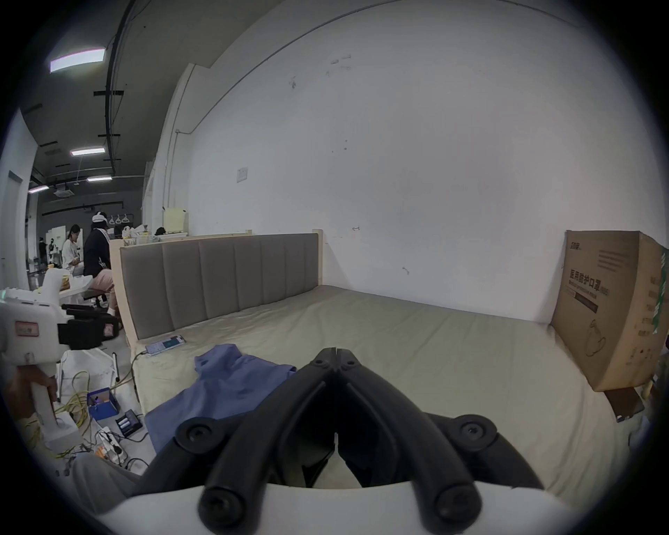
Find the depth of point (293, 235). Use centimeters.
It's about 112.1 cm away.

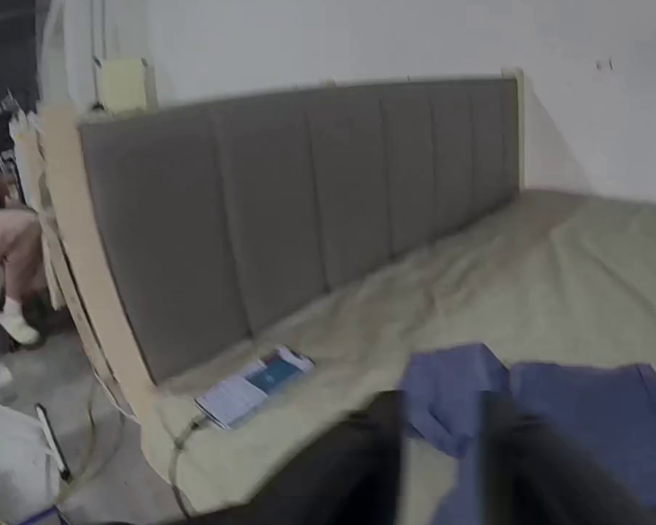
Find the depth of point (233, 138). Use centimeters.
It's about 52.7 cm away.

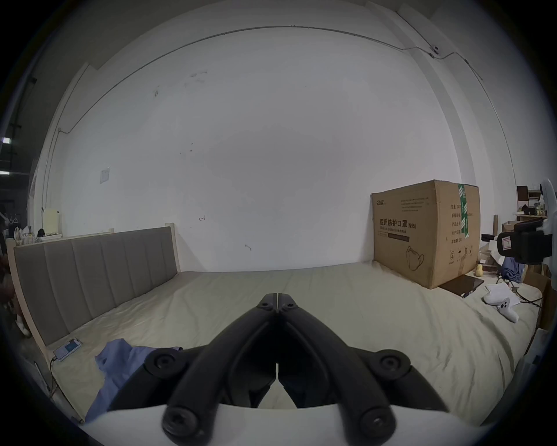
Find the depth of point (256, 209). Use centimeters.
It's about 111.2 cm away.

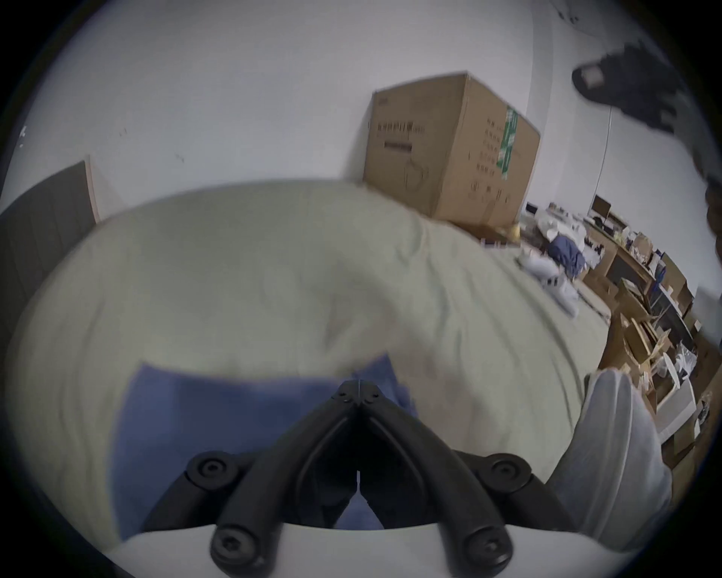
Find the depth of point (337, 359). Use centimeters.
It's about 20.8 cm away.

